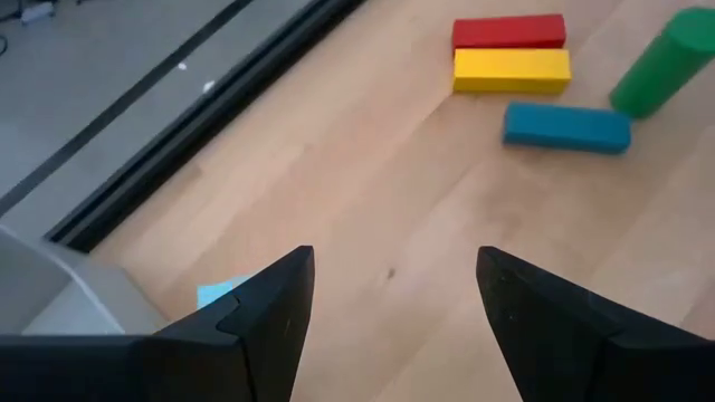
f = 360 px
Please say whether the yellow bar @ [493, 70] lies to the right of the robot's hand.
A: No B: Yes

B

For alignment with the teal block @ [550, 126], how should the TCP move across and up or down in its own frame?
A: left: 4.3 inches / up: 0.9 inches B: left: 4.3 inches / down: 0.9 inches C: right: 4.3 inches / up: 0.9 inches D: right: 4.3 inches / down: 0.9 inches

C

The green cylinder: how far above or below the gripper axis, as the wrist camera sees it?
A: down: 2.6 inches B: up: 2.6 inches

B

Please report the distance between the fingertips and the red bar @ [530, 31].
A: 4.8 inches B: 9.0 inches

B

is the gripper right of the green cylinder
A: Yes B: No

B

